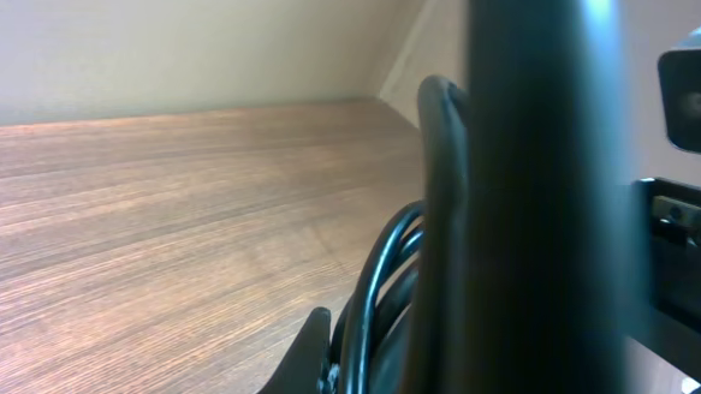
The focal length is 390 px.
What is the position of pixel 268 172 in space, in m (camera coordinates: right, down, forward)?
(-0.128, -0.038, 0.605)

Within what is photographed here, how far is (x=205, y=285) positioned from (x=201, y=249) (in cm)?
5.0

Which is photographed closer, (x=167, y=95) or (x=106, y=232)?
(x=106, y=232)

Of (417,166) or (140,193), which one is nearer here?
(140,193)

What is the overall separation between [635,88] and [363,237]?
0.533m

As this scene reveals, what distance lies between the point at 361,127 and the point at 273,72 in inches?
8.79

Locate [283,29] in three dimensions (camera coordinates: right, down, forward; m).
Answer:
(-0.118, -0.294, 0.673)

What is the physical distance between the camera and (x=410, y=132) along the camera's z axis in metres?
0.927

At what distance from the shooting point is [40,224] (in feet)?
1.283

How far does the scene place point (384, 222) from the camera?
627mm

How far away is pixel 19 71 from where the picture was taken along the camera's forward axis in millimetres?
451

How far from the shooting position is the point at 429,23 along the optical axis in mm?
871

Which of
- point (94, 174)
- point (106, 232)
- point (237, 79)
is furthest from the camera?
point (237, 79)

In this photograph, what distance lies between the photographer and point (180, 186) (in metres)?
0.507

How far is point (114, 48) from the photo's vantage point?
0.505 meters

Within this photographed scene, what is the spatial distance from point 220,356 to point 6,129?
0.391 m

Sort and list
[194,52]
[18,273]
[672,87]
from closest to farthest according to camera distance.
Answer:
[672,87] → [18,273] → [194,52]

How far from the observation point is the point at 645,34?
636 millimetres

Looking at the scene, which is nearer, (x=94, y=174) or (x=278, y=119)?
(x=94, y=174)

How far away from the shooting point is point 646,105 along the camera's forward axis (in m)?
0.660

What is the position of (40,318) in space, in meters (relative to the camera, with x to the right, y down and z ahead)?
(-0.268, 0.106, 0.329)

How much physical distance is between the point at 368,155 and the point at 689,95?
0.629 meters

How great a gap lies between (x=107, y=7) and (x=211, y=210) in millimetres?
282
